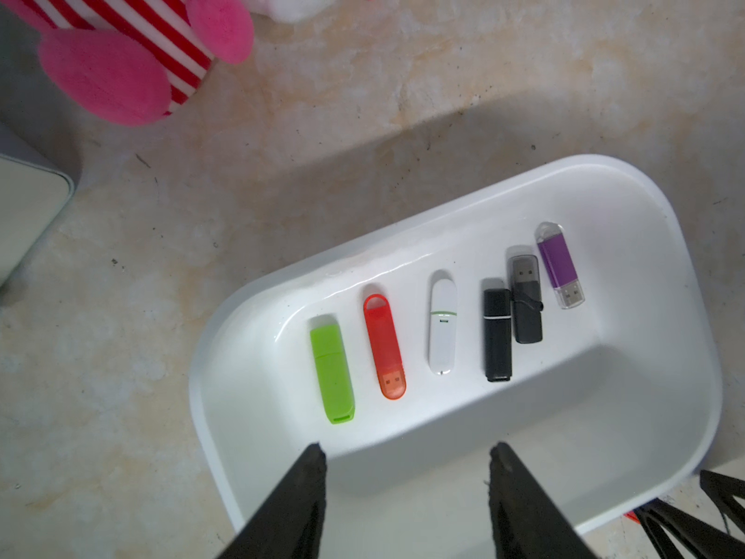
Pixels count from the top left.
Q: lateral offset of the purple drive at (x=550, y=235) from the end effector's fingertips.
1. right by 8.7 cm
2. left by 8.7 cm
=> 1
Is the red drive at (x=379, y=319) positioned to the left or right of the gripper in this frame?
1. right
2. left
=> 2
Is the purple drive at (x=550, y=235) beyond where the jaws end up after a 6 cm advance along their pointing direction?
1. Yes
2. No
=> 1
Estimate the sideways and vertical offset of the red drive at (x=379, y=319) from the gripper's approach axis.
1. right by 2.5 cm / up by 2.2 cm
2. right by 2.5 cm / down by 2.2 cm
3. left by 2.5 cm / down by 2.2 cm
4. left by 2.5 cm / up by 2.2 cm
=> 3
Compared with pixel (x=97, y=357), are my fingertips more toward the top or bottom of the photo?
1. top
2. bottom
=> 2
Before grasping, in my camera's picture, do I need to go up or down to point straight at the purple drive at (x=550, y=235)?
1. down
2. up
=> 2
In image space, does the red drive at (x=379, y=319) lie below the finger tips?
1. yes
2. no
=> 2
